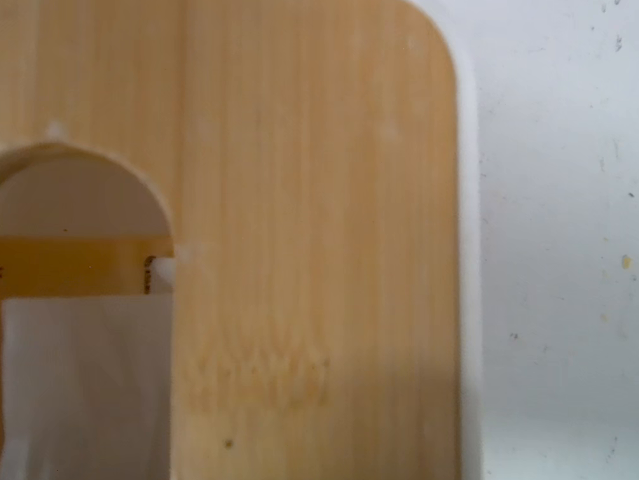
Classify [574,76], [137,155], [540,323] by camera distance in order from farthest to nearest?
1. [574,76]
2. [540,323]
3. [137,155]

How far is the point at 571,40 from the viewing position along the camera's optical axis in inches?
8.86

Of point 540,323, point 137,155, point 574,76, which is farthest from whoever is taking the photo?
point 574,76

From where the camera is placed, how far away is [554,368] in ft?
0.642

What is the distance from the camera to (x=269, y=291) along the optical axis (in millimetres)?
62

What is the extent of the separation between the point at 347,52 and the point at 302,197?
2.2 cm

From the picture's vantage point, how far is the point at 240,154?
0.207ft

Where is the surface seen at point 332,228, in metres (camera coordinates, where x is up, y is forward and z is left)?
(0.002, 0.064, -0.002)

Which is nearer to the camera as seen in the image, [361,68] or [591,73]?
[361,68]

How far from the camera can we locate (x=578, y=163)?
0.215 m

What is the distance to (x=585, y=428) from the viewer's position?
0.640 feet

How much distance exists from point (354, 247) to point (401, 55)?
0.029 meters

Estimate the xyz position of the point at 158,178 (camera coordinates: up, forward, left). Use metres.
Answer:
(0.008, 0.062, 0.023)

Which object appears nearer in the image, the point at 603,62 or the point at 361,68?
the point at 361,68

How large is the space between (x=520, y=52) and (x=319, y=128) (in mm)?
196

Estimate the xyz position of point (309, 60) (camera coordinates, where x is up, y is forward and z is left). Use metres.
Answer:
(0.025, 0.065, 0.002)

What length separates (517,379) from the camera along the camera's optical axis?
190mm

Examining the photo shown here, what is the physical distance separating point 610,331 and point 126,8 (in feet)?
0.765

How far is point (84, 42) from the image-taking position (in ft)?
0.199

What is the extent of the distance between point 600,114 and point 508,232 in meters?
0.085

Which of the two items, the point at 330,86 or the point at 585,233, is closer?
the point at 330,86

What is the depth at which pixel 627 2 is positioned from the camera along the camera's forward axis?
0.239 meters

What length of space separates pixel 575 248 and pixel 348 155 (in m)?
0.188
